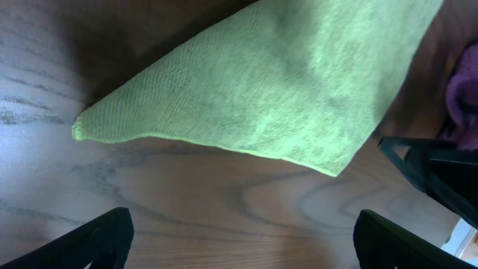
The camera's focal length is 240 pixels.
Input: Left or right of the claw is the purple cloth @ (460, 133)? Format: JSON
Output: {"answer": "right"}
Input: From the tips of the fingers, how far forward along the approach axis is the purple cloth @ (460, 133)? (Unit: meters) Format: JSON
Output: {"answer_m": 0.263}
